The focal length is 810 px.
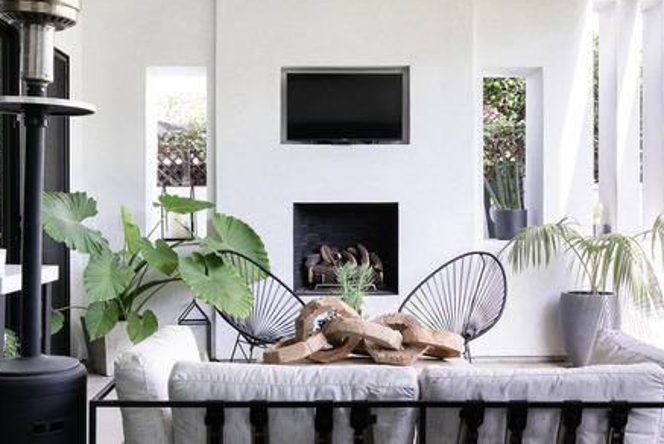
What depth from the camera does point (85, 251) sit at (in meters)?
5.38

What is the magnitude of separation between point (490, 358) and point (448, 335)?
2735mm

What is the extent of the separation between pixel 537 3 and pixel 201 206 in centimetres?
308

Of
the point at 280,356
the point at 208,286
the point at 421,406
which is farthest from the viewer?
the point at 208,286

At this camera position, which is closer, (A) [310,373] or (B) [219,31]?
(A) [310,373]

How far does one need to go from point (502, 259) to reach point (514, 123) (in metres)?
1.46

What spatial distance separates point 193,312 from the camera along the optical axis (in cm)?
617

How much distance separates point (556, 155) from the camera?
6.45 metres

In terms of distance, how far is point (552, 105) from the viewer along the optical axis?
21.1 feet

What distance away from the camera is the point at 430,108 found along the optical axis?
6277 mm

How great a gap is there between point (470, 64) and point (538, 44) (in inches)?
23.7

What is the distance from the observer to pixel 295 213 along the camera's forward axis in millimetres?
6348

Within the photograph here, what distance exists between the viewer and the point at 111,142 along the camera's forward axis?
616 centimetres

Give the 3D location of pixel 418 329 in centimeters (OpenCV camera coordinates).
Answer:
(38, 48, 366)

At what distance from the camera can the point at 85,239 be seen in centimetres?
538

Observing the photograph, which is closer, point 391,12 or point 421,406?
point 421,406

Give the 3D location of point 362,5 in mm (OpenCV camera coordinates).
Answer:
(228, -1671, 6248)

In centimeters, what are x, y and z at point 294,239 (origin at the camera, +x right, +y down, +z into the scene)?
(-30, 14, 631)

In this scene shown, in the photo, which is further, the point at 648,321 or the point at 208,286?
the point at 648,321

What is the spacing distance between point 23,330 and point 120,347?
328 centimetres

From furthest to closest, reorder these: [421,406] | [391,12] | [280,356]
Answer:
1. [391,12]
2. [280,356]
3. [421,406]

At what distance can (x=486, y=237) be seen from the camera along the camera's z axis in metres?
6.79

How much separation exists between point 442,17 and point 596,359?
3930 mm
